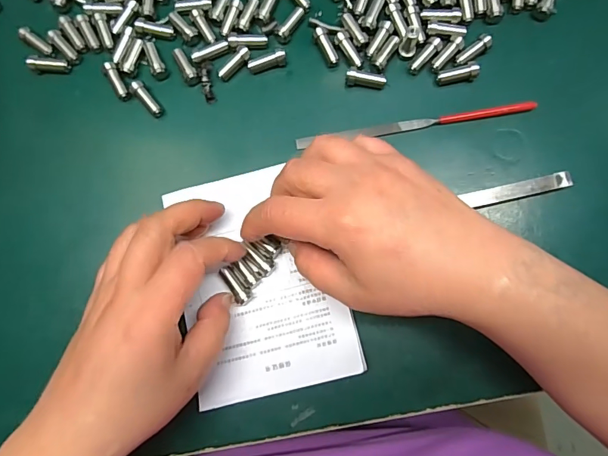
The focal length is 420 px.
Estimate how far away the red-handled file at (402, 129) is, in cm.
28.6
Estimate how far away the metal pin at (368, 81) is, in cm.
28.7
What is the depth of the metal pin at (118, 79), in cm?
29.5
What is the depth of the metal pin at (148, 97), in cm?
29.2
